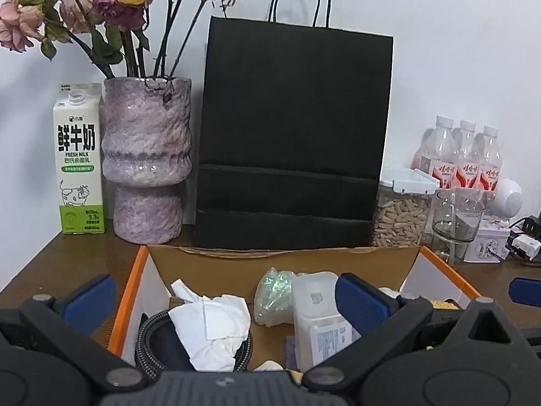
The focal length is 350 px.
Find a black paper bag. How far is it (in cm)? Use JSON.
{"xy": [294, 116], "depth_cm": 44.3}
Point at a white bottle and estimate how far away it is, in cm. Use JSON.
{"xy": [438, 160], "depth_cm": 50.5}
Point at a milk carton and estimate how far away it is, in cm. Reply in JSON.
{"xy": [76, 106], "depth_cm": 46.2}
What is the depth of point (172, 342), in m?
0.245
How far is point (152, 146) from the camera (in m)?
0.443
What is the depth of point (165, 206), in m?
0.497
